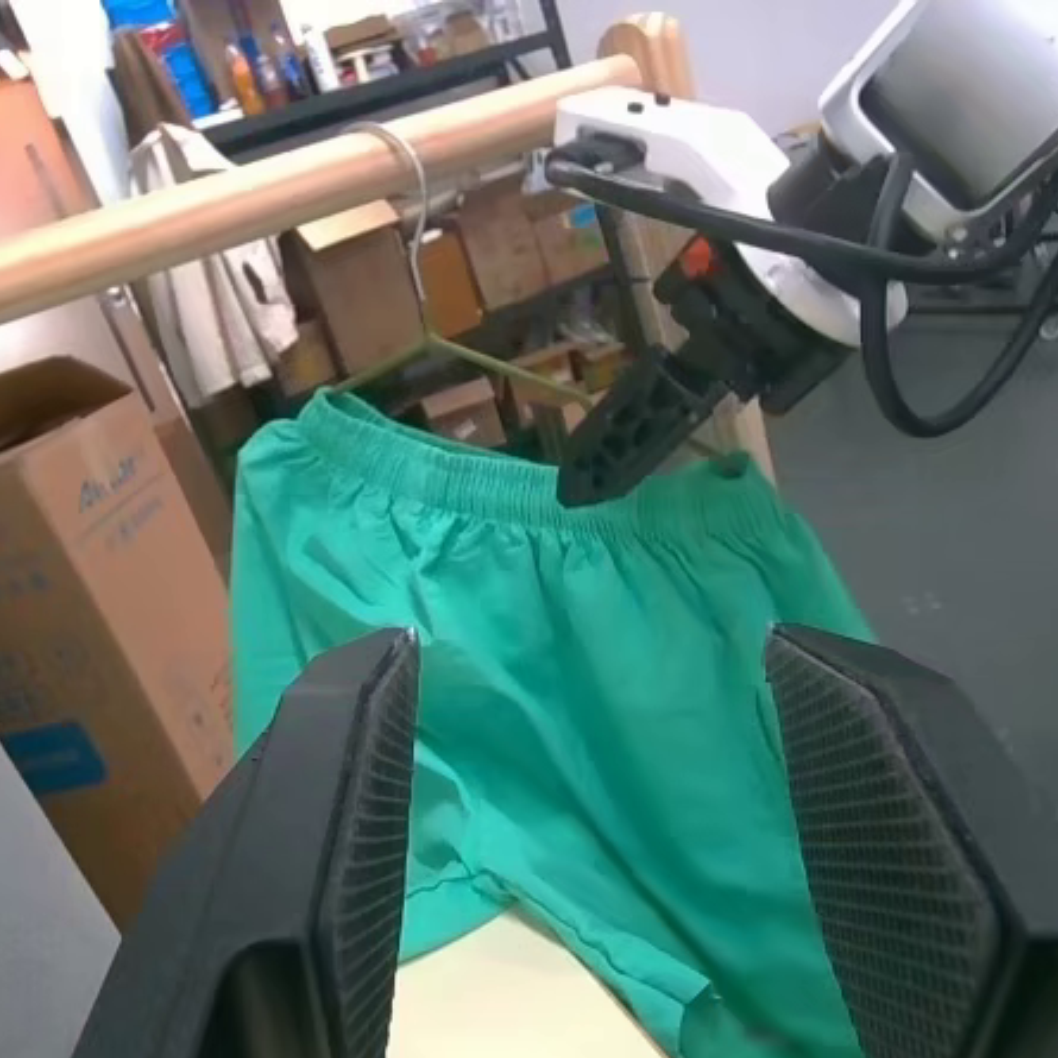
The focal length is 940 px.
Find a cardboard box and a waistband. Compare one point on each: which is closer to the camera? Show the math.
Cardboard box: at (46, 545), depth ≈ 100.4 cm
Waistband: at (712, 498), depth ≈ 37.5 cm
Comparison: 37.5 < 100.4
Closer to the camera: waistband
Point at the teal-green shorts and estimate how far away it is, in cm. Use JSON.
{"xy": [600, 785], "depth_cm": 38.8}
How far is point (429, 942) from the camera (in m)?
0.377
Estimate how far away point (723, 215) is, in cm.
26.1
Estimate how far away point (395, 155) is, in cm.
36.9
